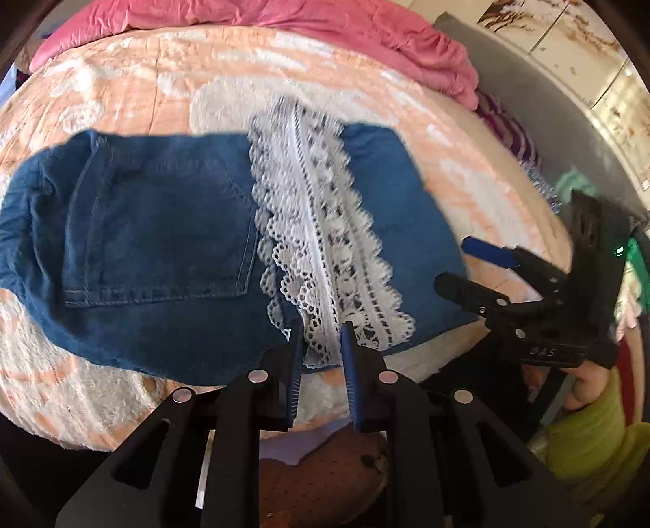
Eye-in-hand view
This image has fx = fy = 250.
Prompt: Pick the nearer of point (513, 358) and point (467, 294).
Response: Point (513, 358)

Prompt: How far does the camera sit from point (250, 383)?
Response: Around 73 mm

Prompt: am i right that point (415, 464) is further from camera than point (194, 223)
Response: No

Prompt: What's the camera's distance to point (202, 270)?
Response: Around 116 mm

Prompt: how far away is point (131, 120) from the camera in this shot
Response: Around 161 mm

